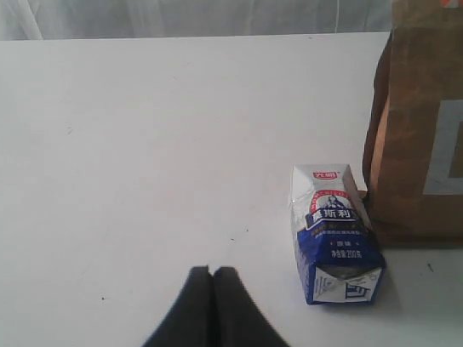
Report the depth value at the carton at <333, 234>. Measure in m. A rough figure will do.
Approx. 0.26 m
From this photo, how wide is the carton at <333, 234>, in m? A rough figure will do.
Approx. 0.05 m
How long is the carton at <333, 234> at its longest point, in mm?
Approx. 106 mm
